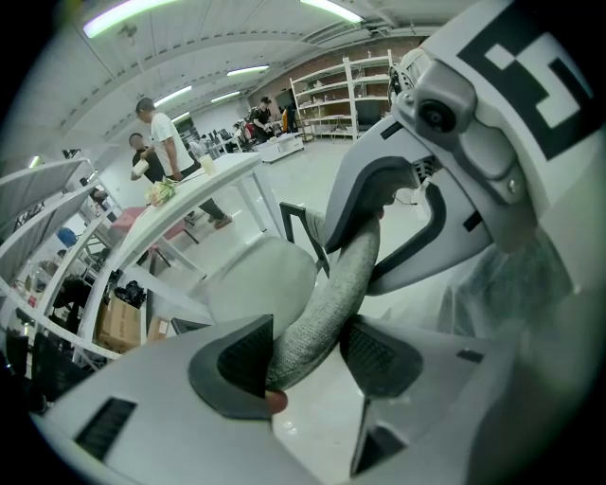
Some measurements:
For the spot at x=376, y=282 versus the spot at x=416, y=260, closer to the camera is the spot at x=416, y=260.
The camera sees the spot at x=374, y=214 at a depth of 120 millimeters.
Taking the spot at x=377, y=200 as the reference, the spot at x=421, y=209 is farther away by 994 millimeters.
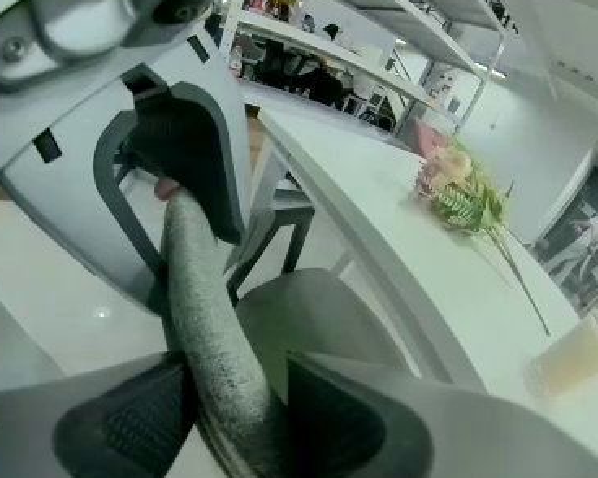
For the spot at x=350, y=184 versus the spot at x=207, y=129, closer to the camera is the spot at x=207, y=129.
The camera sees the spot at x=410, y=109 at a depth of 2236 millimeters.
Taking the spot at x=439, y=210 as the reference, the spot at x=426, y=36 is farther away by 1050 millimeters.
